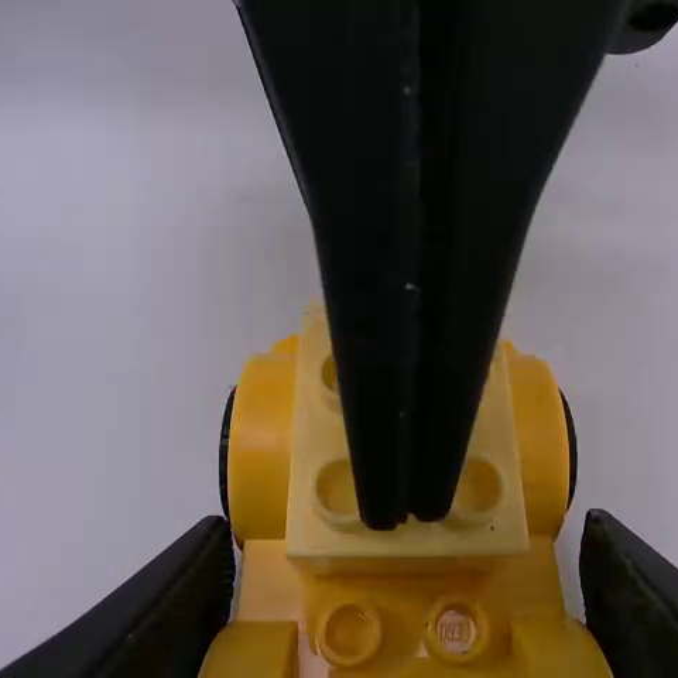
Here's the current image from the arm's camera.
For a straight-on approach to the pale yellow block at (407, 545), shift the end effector 0 millimetres right and 18 millimetres up.
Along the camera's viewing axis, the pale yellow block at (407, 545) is 72 millimetres out.
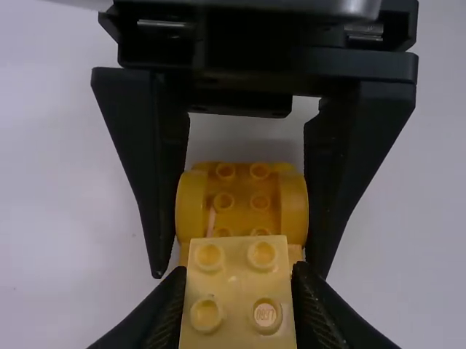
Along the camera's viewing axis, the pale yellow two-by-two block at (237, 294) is 90 millimetres out.
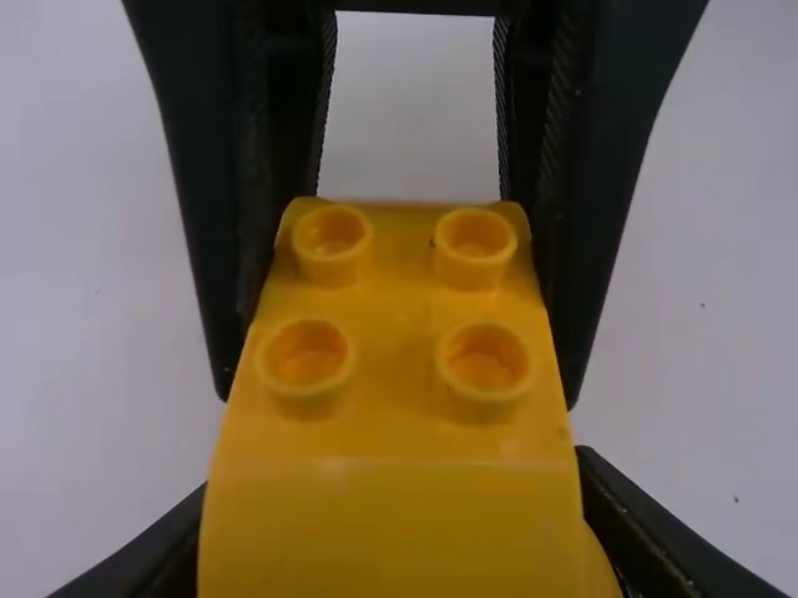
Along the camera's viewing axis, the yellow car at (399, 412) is 48 millimetres out.
